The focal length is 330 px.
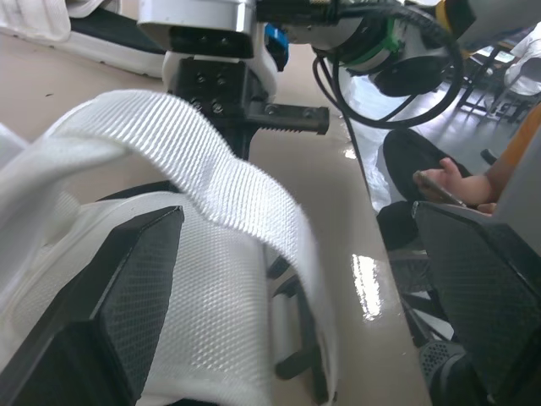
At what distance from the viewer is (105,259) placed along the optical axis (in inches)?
2.54

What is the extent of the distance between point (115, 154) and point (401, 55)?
267 millimetres

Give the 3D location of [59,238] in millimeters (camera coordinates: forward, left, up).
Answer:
(137, 89, -16)

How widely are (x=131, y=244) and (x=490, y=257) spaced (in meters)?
0.07

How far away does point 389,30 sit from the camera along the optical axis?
0.842 ft

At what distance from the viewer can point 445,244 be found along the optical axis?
0.281ft

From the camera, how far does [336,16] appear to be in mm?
147

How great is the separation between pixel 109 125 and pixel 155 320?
0.05 metres

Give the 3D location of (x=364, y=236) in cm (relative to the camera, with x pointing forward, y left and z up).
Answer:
(25.4, -6.9, -2.7)

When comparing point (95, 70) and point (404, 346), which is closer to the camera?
point (404, 346)

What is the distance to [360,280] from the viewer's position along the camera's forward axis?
218 millimetres

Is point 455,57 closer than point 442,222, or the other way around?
point 442,222

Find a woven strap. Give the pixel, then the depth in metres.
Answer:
[210, 170], 0.088 metres

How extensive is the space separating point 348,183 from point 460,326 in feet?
0.78

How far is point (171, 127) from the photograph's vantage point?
0.09 m

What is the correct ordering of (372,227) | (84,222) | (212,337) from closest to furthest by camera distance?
1. (212,337)
2. (84,222)
3. (372,227)

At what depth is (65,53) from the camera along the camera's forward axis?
0.36 m

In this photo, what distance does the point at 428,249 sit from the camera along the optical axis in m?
0.09
